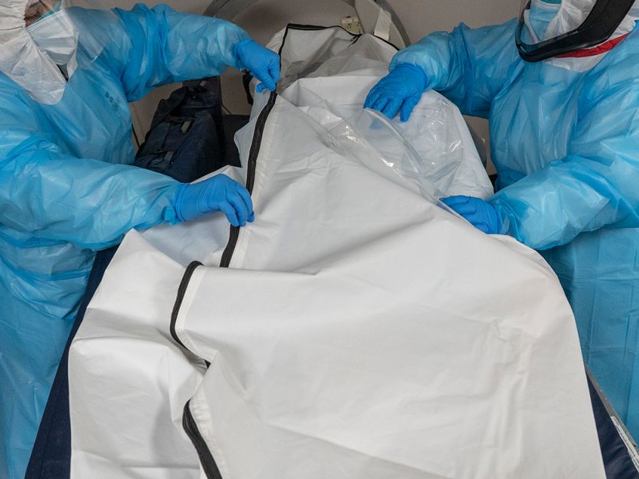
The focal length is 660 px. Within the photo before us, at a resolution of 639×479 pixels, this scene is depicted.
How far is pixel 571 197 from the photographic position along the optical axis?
116 centimetres

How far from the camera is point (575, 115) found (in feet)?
4.29

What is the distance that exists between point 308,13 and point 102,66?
0.95 metres

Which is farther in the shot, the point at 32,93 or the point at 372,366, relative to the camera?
the point at 32,93

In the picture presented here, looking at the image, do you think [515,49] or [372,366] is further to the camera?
[515,49]

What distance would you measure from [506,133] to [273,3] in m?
1.13

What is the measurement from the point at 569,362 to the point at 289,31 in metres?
1.17

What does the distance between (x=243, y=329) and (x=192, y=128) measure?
2.87 feet

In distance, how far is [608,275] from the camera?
1394 millimetres

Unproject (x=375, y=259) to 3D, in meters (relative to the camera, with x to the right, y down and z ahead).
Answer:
(0.08, 0.03, 0.92)

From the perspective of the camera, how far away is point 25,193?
1.21m

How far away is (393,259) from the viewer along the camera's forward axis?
3.03 ft

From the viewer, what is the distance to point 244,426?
80 cm

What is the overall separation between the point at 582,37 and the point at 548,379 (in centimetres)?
69

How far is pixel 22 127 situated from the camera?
1254 millimetres

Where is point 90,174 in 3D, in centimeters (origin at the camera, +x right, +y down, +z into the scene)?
(-42, -12, 121)

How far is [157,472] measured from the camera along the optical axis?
2.86ft

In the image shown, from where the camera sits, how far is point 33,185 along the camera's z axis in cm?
121

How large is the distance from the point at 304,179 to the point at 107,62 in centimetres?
80

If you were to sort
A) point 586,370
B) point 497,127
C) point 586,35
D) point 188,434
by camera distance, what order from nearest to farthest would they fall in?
1. point 188,434
2. point 586,370
3. point 586,35
4. point 497,127

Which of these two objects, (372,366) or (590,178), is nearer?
(372,366)

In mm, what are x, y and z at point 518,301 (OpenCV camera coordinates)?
(277, 86, 927)

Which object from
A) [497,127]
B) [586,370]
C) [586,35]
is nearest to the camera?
[586,370]
